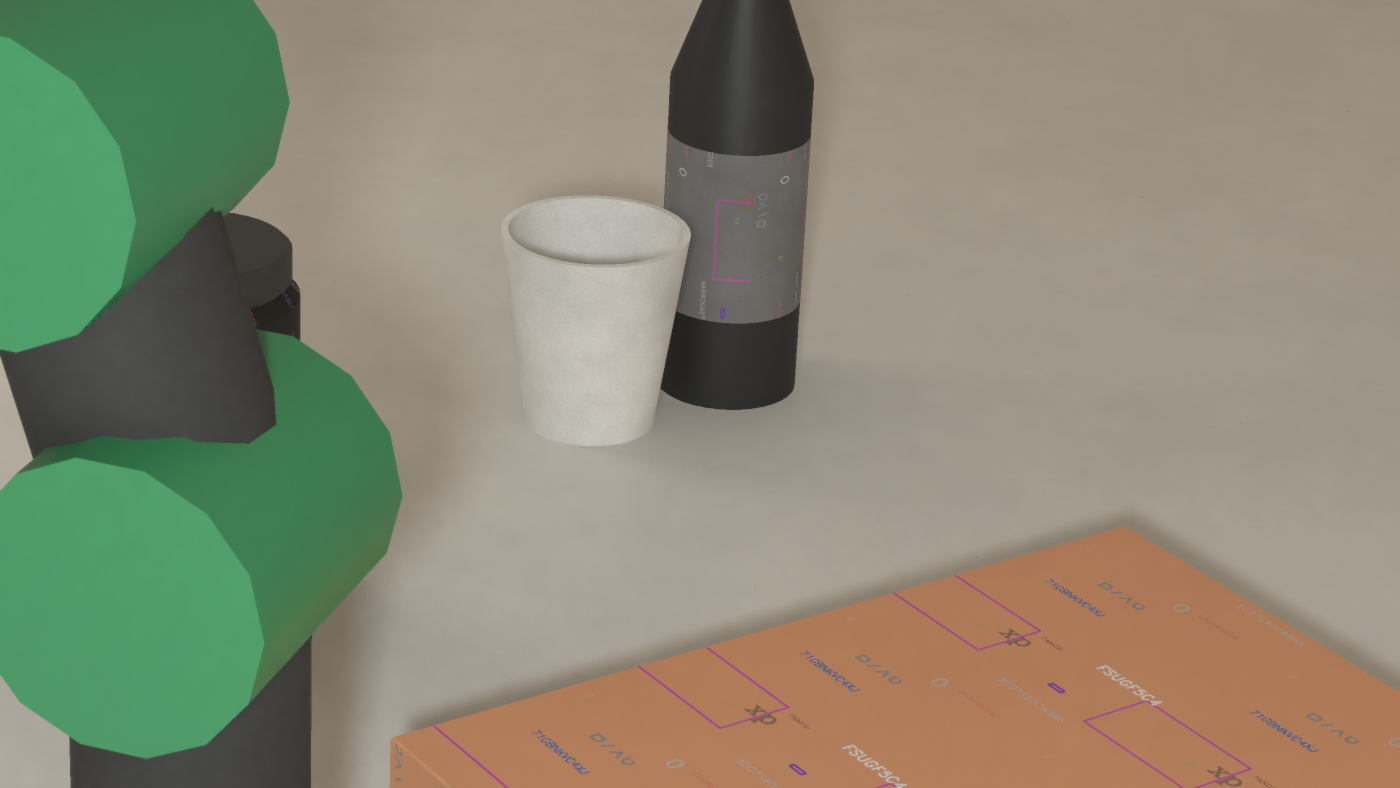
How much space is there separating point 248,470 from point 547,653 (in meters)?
0.410

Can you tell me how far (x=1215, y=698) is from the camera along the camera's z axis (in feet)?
4.078

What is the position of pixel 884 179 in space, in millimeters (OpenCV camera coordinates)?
(91, -105, 1823)

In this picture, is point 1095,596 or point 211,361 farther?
point 1095,596

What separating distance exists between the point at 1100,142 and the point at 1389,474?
0.387 meters

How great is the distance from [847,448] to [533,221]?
0.161 metres

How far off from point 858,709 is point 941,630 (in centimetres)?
6.5

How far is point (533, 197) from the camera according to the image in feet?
5.838

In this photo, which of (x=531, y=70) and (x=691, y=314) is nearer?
(x=691, y=314)

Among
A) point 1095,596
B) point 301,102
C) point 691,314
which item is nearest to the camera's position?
point 1095,596

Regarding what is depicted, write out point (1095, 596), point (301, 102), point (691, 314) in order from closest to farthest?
point (1095, 596), point (691, 314), point (301, 102)

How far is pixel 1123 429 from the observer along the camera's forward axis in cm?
157.1

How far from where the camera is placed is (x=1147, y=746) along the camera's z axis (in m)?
1.211

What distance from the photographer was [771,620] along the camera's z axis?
1400 millimetres

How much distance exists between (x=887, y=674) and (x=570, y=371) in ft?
1.010

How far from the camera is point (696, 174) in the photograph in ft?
5.024

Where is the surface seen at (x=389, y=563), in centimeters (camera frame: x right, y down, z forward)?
(-11.9, 6.5, 142.8)

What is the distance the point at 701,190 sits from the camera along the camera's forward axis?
1.533m

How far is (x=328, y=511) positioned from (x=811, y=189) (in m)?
0.837

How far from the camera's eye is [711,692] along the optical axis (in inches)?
48.43

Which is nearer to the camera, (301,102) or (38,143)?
(38,143)

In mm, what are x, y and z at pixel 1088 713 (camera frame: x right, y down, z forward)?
(129, 106, 1229)

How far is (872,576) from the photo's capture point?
1.437 m
